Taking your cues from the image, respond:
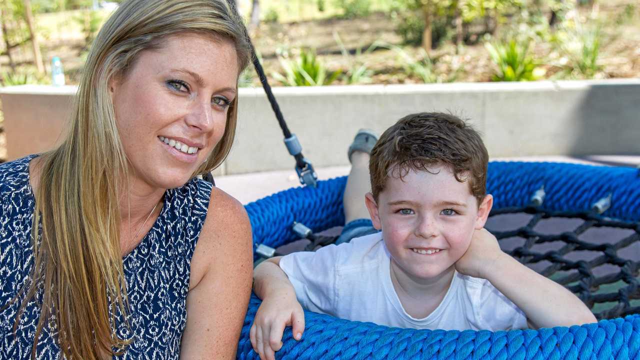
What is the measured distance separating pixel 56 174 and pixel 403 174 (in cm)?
70

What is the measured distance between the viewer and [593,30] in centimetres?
538

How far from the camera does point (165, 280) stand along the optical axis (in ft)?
4.21

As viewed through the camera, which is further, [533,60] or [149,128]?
[533,60]

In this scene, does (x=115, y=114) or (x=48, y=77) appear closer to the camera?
(x=115, y=114)

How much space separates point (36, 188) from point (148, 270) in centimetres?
28

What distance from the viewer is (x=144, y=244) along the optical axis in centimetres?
129

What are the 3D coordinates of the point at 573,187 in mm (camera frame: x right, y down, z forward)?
(906, 28, 2172)

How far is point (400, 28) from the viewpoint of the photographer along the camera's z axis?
269 inches

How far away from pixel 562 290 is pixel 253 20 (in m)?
6.92

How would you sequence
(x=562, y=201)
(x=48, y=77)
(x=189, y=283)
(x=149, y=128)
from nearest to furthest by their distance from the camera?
(x=149, y=128) < (x=189, y=283) < (x=562, y=201) < (x=48, y=77)

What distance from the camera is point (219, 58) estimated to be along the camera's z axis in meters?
1.17

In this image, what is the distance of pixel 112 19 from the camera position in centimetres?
115

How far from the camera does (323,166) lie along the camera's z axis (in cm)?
412

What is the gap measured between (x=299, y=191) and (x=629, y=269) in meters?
1.09

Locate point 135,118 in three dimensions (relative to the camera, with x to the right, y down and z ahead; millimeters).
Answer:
(-340, -113, 1118)

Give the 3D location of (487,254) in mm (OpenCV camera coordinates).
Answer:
(354, 158, 1286)

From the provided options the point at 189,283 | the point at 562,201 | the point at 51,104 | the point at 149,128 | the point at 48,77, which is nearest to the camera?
the point at 149,128

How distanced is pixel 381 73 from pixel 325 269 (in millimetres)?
4196

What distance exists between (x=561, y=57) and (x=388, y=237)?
4.49 metres

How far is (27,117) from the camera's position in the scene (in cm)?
411

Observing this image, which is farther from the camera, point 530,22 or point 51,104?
point 530,22

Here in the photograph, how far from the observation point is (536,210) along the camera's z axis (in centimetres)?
224
